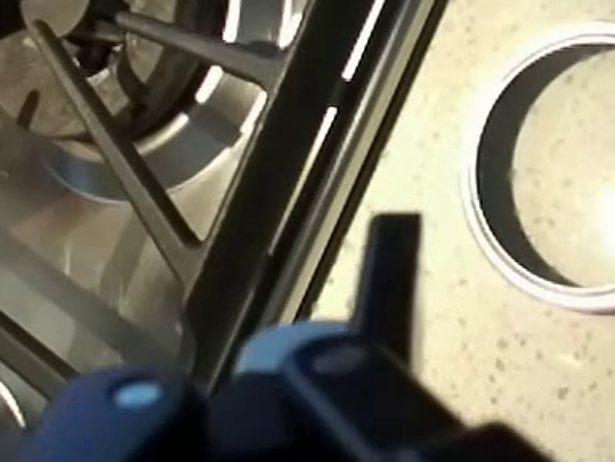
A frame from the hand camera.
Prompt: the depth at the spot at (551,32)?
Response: 35.0cm

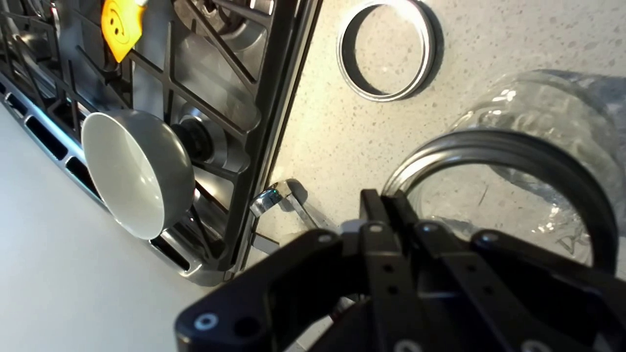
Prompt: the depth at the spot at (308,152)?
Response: 41.6cm

